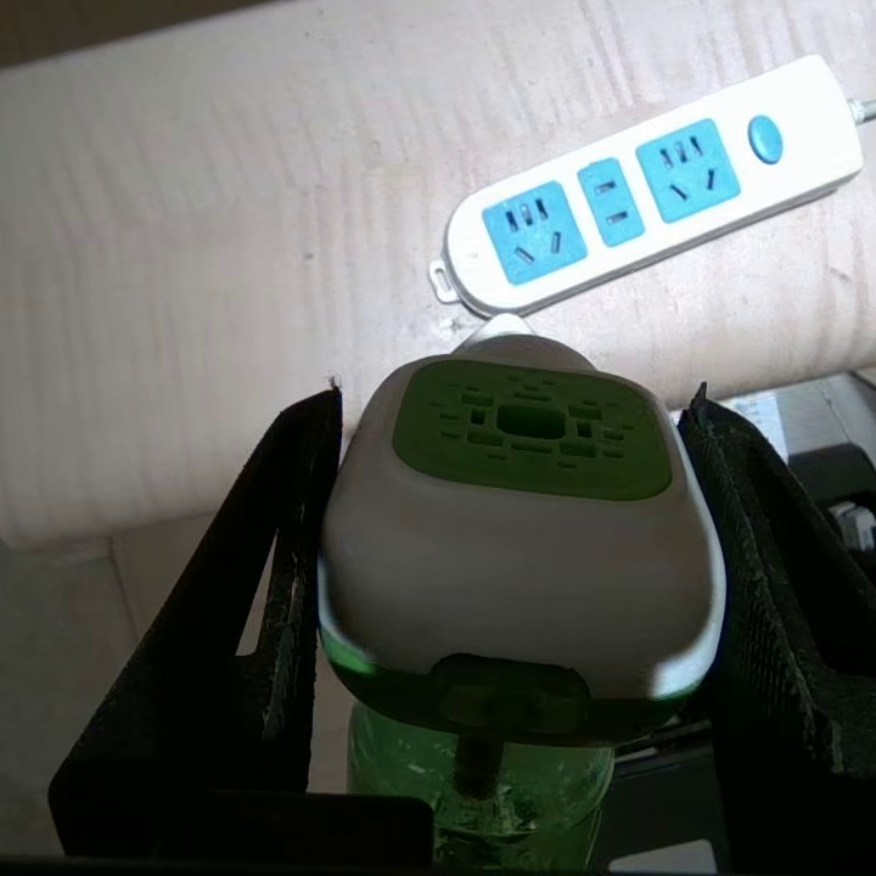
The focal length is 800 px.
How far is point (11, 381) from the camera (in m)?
0.358
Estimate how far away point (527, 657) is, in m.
0.081
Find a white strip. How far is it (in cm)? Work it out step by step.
Pixel: (646, 183)
Endpoints: (688, 104), (738, 226)
Span in the image = √((738 − 688)² + (226 − 104)²) = 132 px
Real span ≈ 5.2 cm
Depth = focal length × real span / span in the image = 800 × 5.2 / 132 = 31.5 cm
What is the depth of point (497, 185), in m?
0.318
